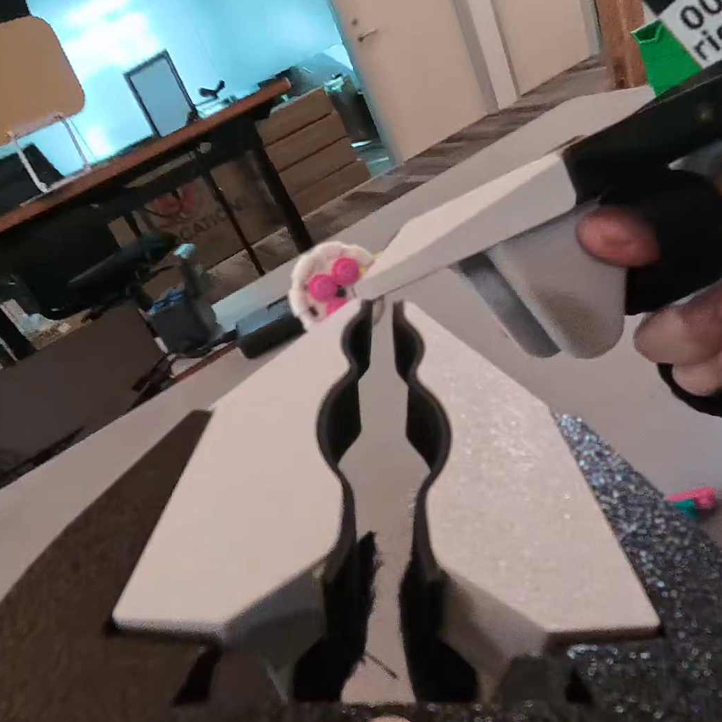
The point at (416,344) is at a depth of 11.6cm.
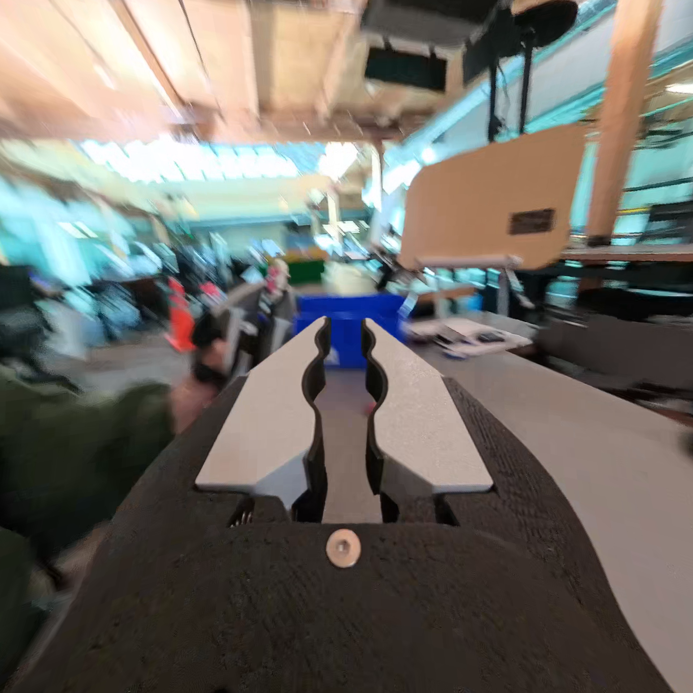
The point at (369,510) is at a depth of 24.7cm.
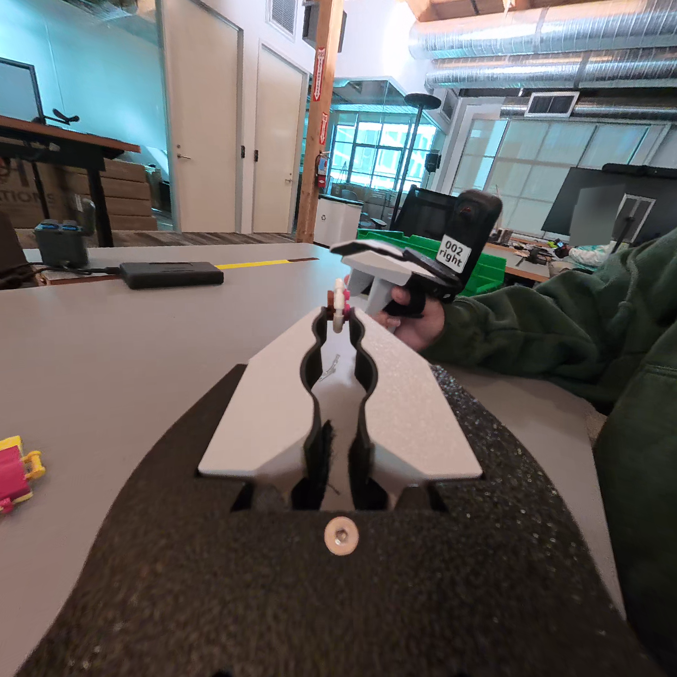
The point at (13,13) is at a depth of 223.1cm.
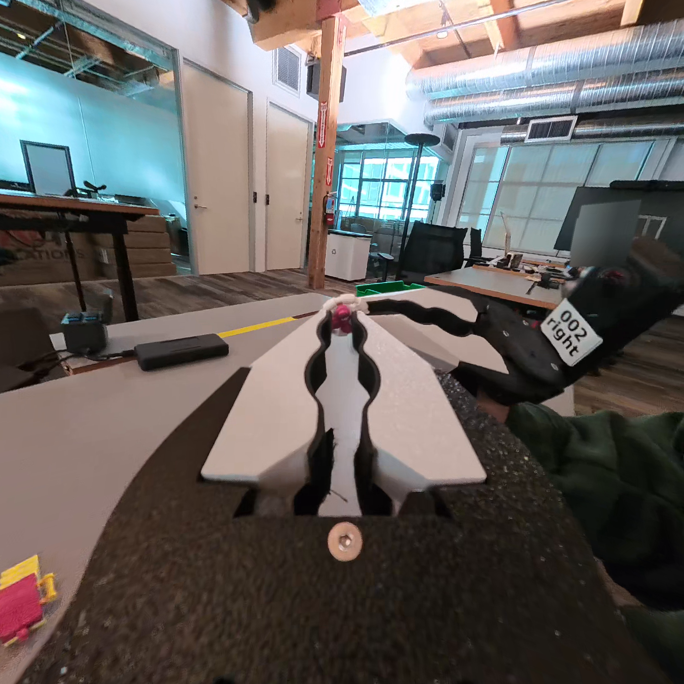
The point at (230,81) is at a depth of 357.7cm.
